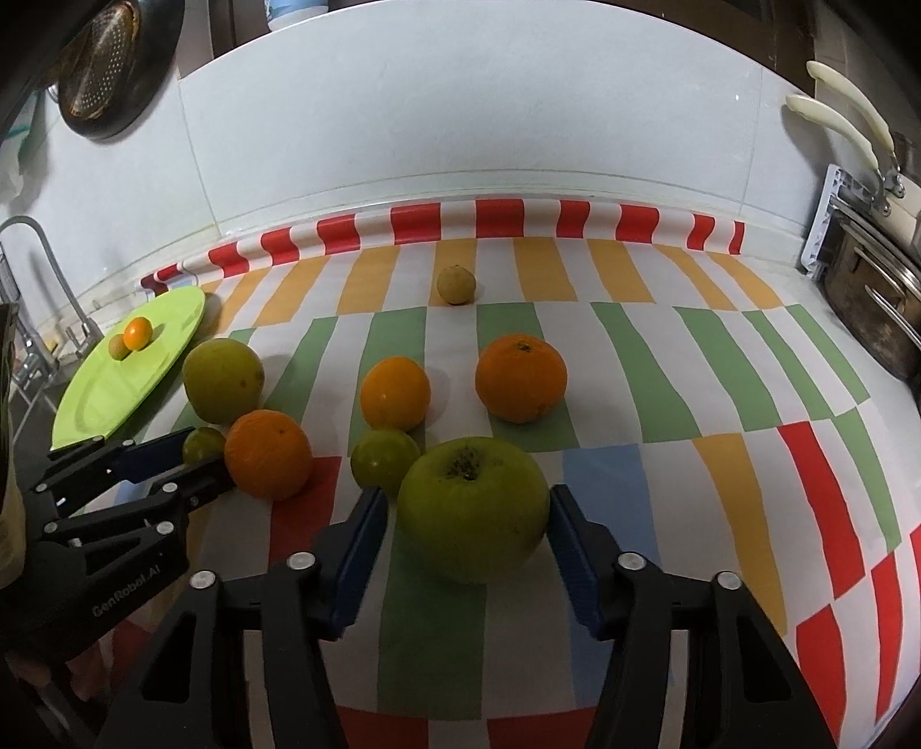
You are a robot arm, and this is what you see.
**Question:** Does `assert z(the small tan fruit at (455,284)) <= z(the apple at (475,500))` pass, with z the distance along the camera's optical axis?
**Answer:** No.

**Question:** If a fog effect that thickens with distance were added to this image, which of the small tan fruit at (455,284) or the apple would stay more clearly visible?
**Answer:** The apple.

